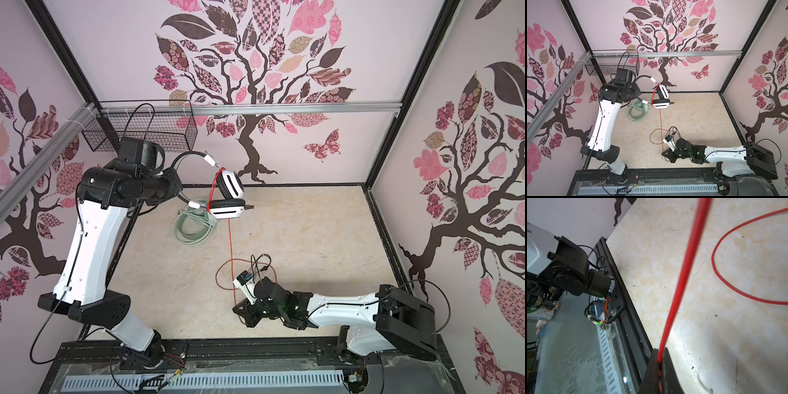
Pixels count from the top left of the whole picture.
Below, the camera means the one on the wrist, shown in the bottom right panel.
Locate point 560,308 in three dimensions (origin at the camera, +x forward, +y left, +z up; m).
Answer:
(0.526, 0.453, -0.052)

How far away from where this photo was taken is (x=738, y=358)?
0.14 metres

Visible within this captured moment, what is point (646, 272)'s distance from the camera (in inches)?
10.64

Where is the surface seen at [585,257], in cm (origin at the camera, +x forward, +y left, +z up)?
(24.7, 16.2, 8.1)

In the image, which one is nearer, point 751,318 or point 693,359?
point 751,318

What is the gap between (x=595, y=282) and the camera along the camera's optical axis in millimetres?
274

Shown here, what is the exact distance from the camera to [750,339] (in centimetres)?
13.4

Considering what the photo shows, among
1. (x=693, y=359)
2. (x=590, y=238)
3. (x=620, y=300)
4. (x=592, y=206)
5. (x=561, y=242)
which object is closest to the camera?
(x=693, y=359)

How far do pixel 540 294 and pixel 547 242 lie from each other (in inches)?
22.98

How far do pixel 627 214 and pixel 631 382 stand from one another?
0.50 meters

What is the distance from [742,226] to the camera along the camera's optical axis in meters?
0.17

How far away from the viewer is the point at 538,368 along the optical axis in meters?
0.46

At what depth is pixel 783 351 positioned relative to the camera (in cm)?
11.6

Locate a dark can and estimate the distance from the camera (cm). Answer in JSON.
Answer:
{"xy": [547, 303], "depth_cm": 50.7}

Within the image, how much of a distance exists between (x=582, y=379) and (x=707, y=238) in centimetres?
41.4

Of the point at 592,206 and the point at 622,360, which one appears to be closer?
the point at 622,360

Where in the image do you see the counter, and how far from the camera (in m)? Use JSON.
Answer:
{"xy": [717, 335], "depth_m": 0.154}

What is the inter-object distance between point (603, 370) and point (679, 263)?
273 mm

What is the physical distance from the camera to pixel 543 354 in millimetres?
474
